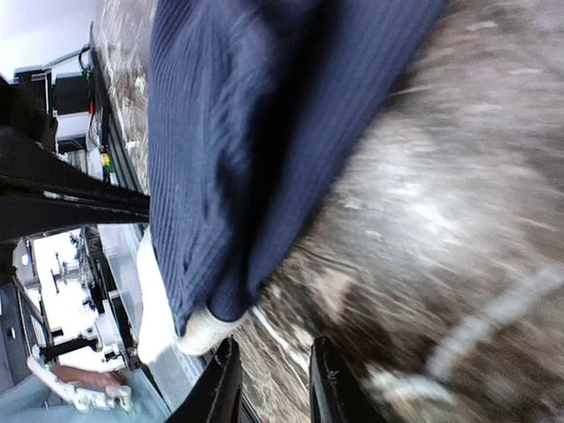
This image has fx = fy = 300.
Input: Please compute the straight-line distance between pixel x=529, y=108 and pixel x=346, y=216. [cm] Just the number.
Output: 5.1
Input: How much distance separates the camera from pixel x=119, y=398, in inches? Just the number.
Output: 28.4
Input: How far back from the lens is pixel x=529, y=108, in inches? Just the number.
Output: 1.5
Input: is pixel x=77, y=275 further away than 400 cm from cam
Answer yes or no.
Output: No
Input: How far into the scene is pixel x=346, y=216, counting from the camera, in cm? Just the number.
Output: 7.8
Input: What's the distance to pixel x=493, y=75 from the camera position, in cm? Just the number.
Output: 4.1
